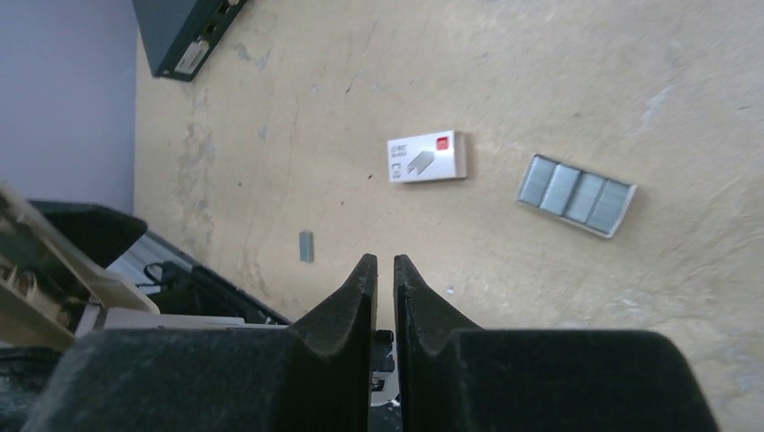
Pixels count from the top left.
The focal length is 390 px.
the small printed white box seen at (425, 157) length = 5.5 cm
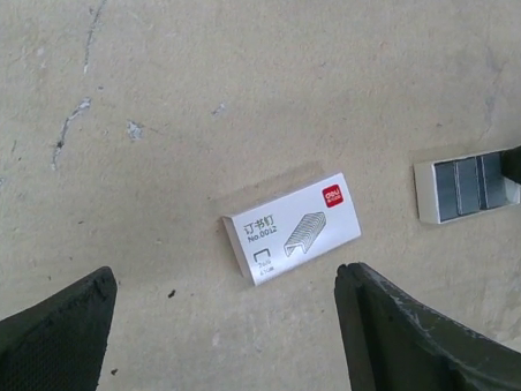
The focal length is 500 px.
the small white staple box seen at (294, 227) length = 5.6 cm
